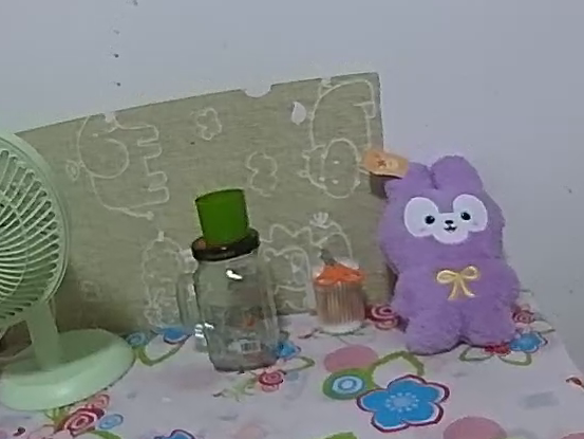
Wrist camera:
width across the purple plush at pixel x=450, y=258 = 126 millimetres
